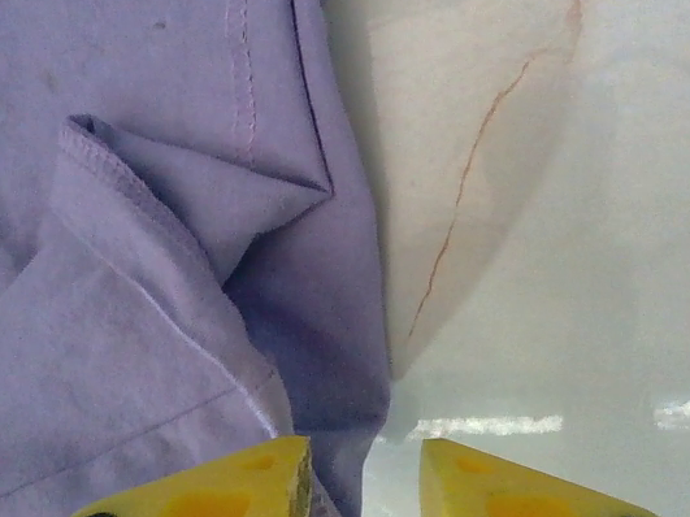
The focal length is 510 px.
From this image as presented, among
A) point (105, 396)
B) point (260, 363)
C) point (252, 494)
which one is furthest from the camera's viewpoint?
point (105, 396)

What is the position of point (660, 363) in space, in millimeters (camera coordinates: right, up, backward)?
(73, -24, -114)

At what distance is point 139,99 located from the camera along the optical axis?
14.3 centimetres

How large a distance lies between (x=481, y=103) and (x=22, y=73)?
13.4 centimetres

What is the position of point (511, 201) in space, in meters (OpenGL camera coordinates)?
(0.038, 0.013, -0.117)

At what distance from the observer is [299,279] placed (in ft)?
0.426

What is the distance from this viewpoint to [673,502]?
0.119m

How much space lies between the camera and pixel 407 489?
14.3cm

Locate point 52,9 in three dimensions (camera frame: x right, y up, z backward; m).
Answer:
(-0.082, 0.070, -0.147)

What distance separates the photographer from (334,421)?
0.126 metres

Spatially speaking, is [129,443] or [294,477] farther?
[129,443]

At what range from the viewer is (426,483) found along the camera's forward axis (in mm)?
86

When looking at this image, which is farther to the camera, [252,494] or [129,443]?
[129,443]

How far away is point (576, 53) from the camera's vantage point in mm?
107

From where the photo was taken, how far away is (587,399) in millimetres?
121

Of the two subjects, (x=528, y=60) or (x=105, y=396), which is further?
(x=105, y=396)

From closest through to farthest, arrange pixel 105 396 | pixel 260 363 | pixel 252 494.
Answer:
pixel 252 494
pixel 260 363
pixel 105 396

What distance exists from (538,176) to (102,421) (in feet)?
0.407

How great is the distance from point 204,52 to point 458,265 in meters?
0.085

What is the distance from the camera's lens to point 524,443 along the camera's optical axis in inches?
5.05

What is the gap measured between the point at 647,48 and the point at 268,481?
0.108 meters

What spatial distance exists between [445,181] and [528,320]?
39 millimetres

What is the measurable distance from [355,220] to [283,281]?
0.024 m
